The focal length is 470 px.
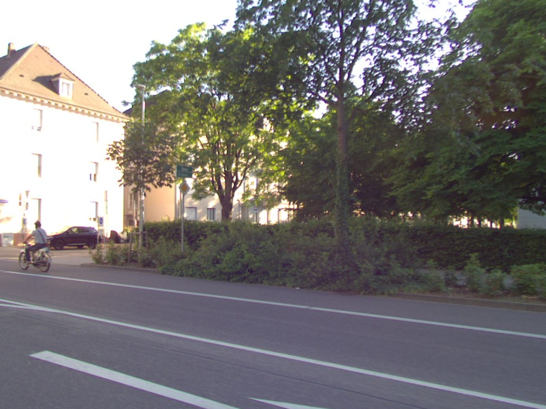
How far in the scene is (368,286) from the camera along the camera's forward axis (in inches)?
458

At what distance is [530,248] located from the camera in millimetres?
15462

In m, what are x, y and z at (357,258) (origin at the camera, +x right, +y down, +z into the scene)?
(2.26, 1.43, 13.38)

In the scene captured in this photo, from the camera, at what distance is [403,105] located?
44.8 ft

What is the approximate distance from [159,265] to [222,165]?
34.5 ft

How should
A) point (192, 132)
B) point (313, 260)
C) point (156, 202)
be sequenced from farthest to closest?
point (156, 202)
point (192, 132)
point (313, 260)

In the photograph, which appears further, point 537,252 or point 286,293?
point 537,252

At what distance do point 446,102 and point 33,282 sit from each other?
12.0 meters

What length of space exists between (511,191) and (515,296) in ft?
21.0

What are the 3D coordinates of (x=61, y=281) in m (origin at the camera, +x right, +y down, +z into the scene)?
(-5.83, 2.06, 12.42)

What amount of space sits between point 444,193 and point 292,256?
24.5 feet

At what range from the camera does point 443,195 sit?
17918 mm

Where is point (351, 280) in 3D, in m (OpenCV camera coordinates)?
(1.87, 1.81, 11.95)

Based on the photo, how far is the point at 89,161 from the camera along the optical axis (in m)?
39.1

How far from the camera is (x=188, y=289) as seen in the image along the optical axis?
11.3 m

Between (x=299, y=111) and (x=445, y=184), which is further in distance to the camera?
(x=445, y=184)

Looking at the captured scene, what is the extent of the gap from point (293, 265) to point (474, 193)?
7822 millimetres

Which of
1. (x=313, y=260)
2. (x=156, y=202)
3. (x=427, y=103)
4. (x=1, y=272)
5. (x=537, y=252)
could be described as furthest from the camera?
(x=156, y=202)

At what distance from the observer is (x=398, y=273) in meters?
11.6

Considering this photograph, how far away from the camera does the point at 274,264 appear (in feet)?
43.8

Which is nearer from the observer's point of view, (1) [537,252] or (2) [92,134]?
(1) [537,252]

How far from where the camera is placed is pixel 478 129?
44.3 ft

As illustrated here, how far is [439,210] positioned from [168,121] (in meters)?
21.4
